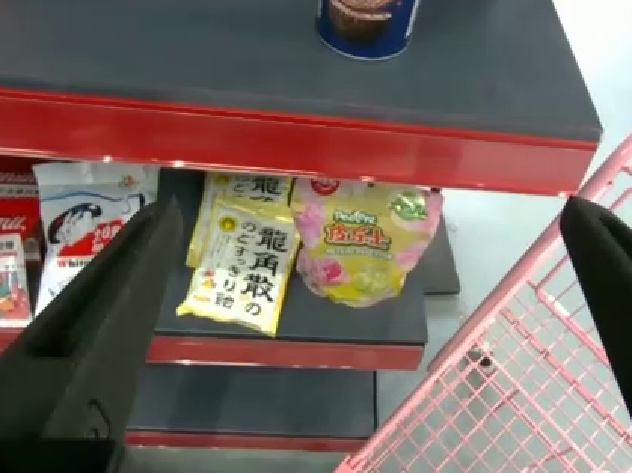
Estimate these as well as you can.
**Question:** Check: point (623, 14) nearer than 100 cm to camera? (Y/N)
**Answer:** N

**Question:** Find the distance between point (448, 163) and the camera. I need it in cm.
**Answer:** 31 cm

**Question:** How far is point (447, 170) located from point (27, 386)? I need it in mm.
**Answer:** 277 mm

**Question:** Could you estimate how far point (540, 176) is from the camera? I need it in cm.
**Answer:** 32 cm

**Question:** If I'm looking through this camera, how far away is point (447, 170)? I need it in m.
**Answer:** 0.31 m

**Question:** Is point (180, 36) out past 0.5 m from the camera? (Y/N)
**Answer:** N

